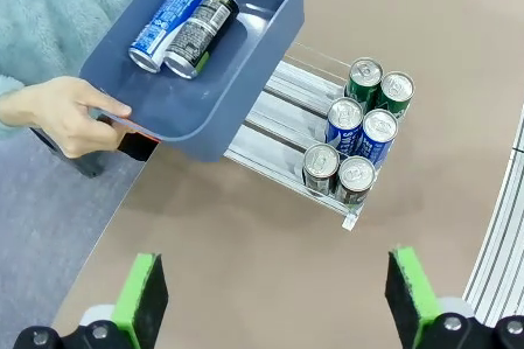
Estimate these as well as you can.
Input: Right or left: which direction should I push the blue can located at (x=147, y=51) to close its gap with the photo's centre line?
Output: Right
Input: Knock the blue-and-white can located at (x=381, y=124) into the blue can located at (x=147, y=51): which way does the blue can located at (x=147, y=51) go on camera, right or left?
Output: Left
